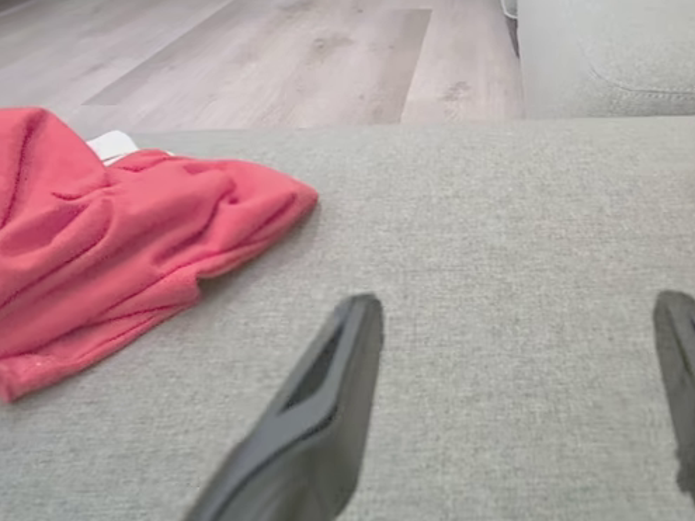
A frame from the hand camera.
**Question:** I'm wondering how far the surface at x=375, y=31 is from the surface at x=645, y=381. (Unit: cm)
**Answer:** Around 199.9 centimetres.

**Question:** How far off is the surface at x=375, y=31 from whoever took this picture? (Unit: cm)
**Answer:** It's about 206.6 centimetres away.

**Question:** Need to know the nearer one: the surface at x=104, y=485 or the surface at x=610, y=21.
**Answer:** That would be the surface at x=104, y=485.

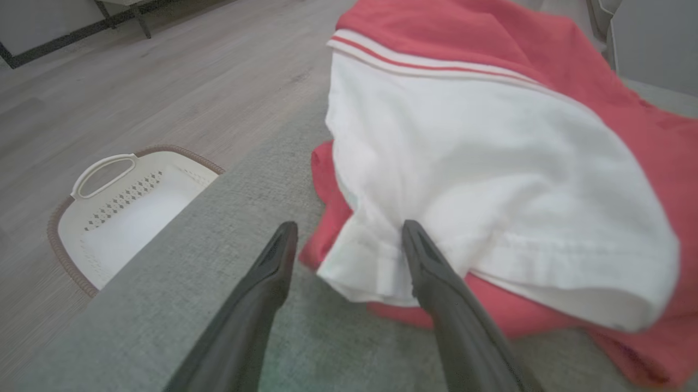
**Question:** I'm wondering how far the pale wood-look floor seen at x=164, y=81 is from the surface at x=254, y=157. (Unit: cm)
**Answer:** Around 104.8 centimetres.

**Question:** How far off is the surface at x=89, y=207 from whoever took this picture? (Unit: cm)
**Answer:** It's about 43.7 centimetres away.

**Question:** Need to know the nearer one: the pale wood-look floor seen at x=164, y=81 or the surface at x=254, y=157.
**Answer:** That would be the surface at x=254, y=157.

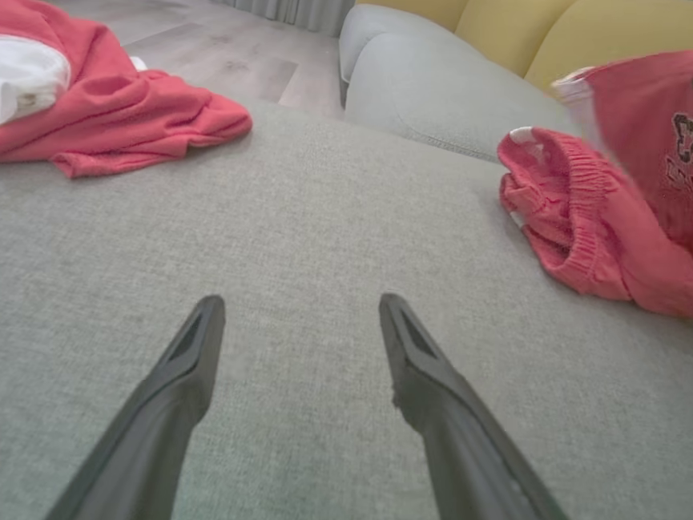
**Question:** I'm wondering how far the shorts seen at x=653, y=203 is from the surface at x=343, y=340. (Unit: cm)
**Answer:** Around 22.6 centimetres.

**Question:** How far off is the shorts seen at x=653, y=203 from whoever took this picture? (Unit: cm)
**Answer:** It's about 26.3 centimetres away.

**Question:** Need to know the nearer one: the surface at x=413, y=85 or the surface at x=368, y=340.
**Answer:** That would be the surface at x=368, y=340.

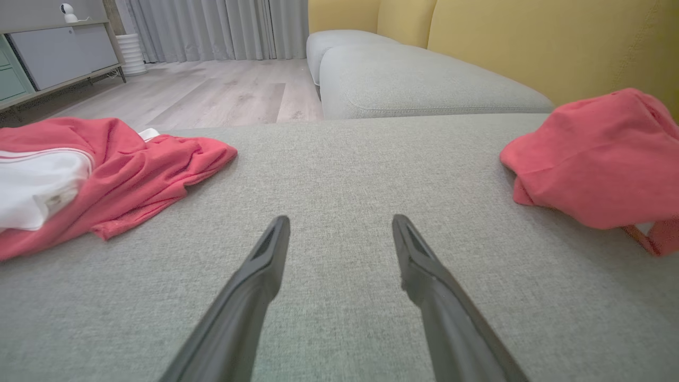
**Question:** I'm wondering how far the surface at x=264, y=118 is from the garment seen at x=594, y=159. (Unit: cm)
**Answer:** Around 152.1 centimetres.

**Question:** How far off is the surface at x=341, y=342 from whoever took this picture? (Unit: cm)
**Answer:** It's about 13.3 centimetres away.

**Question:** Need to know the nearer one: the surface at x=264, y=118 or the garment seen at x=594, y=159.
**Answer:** That would be the garment seen at x=594, y=159.

